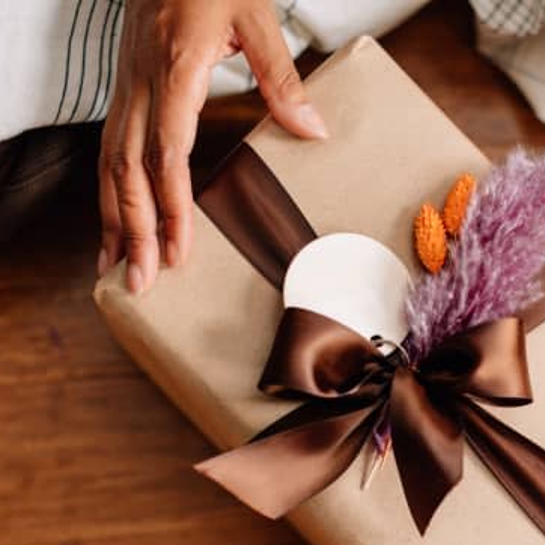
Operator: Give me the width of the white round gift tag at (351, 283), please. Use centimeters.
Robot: ~5.4 cm
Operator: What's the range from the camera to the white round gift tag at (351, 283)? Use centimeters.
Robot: ~69.9 cm
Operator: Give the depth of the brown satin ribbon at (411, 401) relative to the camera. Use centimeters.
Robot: ~67.6 cm
